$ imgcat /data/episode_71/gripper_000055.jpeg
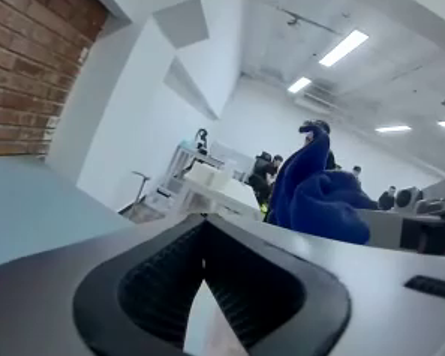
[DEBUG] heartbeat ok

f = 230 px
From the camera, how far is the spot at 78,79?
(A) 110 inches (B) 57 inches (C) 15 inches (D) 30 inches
D
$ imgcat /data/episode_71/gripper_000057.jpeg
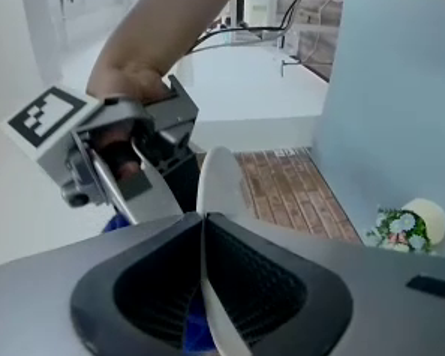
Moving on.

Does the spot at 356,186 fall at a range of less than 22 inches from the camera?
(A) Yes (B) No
B
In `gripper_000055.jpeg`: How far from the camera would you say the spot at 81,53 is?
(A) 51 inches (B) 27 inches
B
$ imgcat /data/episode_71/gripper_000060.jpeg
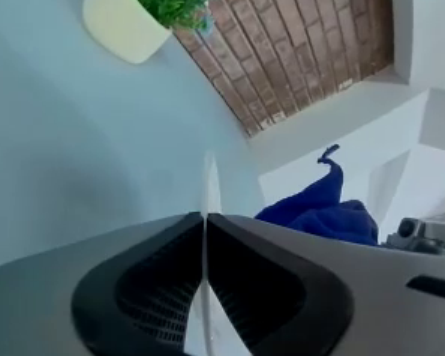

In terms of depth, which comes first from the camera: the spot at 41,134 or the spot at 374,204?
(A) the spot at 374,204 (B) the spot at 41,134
B
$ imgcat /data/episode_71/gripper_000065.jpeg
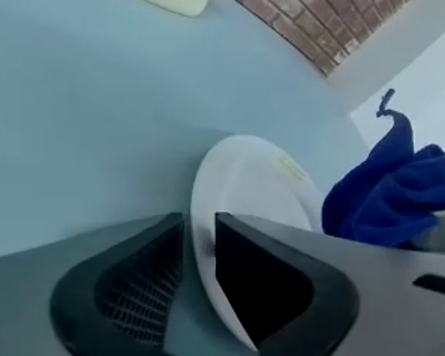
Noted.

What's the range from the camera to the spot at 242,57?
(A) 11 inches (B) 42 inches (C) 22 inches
A
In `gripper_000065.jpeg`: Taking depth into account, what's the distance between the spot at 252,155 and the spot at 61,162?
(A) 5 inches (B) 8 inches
A
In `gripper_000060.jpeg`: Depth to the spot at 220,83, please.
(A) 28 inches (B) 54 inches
A
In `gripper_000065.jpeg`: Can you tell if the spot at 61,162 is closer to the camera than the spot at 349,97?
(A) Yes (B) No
A
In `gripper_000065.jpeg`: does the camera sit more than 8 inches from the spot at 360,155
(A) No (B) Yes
B
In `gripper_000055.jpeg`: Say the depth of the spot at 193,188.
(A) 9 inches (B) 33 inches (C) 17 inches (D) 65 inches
D
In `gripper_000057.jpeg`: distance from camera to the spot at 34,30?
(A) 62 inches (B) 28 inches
B
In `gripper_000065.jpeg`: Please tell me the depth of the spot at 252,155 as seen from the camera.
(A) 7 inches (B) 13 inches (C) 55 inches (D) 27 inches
A
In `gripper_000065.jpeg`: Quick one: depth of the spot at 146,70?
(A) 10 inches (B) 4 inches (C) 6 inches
C
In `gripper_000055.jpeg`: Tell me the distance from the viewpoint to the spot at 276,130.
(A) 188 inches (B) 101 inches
A
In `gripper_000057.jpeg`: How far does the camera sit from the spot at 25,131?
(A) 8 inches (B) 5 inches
B
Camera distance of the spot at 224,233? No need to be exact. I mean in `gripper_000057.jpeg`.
4 inches
